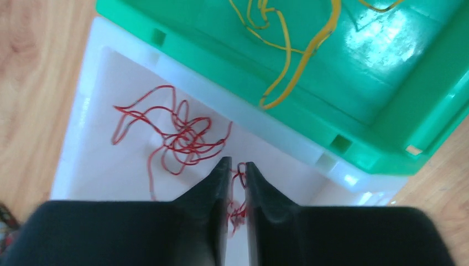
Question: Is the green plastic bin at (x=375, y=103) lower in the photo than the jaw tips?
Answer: Nope.

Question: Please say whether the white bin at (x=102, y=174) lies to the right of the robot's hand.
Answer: Nope.

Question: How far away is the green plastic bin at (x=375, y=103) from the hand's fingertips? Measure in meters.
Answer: About 0.099 meters.

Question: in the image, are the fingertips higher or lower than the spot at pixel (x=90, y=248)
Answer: Higher.

